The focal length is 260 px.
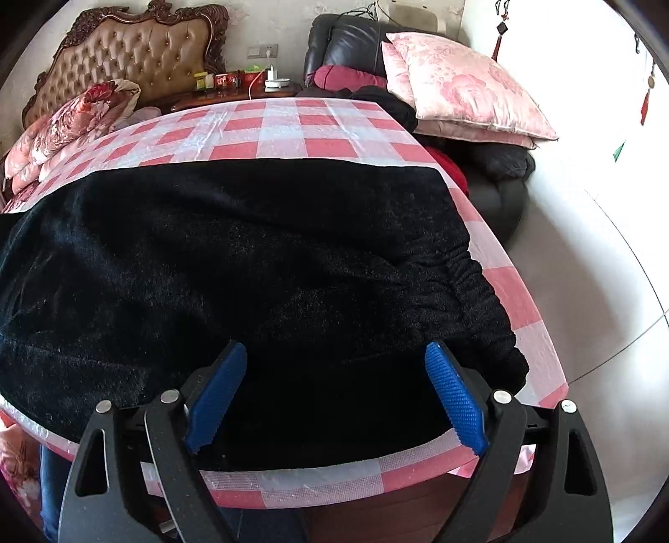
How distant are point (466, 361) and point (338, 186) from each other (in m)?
0.14

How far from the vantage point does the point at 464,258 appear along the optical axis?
148mm

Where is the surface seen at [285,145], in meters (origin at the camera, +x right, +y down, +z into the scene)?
(-0.059, -0.156, 0.276)

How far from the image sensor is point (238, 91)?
0.91 metres

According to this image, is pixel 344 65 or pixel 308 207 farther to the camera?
pixel 344 65

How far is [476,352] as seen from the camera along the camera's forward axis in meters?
0.12

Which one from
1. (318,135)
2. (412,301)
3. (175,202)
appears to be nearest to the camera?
(412,301)

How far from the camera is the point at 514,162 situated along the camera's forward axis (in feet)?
2.16

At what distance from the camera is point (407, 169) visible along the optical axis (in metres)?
0.20

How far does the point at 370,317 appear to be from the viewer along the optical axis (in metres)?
0.13

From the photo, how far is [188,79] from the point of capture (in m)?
0.95

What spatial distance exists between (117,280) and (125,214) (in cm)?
6.5

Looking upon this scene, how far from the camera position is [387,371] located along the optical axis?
11.5 cm

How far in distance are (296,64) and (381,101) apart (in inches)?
33.98

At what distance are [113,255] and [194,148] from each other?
0.685ft

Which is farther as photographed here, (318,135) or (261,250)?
(318,135)

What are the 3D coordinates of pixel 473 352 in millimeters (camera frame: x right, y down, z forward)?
(72, 40, 116)
